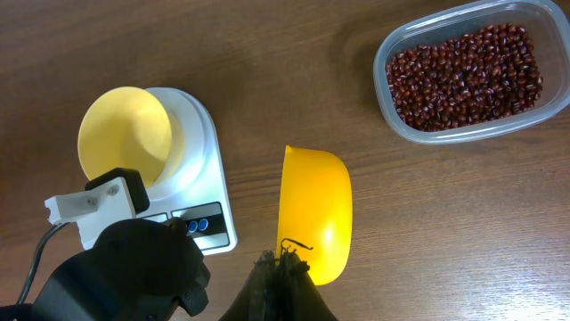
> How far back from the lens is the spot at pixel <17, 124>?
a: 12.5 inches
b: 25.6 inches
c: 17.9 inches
c
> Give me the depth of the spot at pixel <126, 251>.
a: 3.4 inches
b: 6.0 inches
b
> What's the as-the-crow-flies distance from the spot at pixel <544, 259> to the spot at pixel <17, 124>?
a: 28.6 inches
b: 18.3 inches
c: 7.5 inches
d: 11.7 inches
a
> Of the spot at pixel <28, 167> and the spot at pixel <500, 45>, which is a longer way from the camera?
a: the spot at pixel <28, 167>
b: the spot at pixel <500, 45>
a
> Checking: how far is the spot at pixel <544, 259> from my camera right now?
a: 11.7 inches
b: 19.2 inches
a
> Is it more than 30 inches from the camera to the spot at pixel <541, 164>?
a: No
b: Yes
a
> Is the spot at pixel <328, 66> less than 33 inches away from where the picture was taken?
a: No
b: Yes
b
